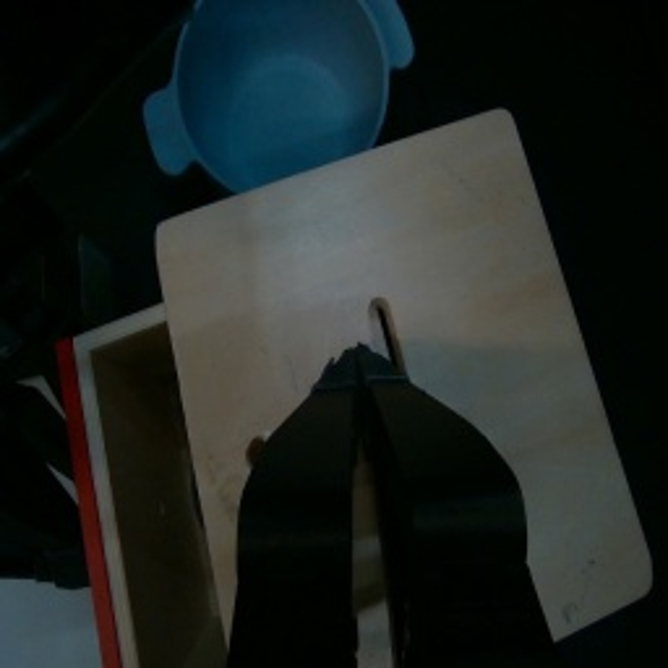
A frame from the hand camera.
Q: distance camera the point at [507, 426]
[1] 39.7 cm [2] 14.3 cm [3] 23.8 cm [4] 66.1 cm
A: 2
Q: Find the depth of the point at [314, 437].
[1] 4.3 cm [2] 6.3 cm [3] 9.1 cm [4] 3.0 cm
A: 3
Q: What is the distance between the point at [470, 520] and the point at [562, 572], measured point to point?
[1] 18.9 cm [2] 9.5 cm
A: 2
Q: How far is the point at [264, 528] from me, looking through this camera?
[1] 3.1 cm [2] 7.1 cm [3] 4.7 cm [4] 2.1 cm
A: 2
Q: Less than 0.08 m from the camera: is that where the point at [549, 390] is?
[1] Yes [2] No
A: 2
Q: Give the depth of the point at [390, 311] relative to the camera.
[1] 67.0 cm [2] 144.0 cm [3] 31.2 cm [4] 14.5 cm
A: 4
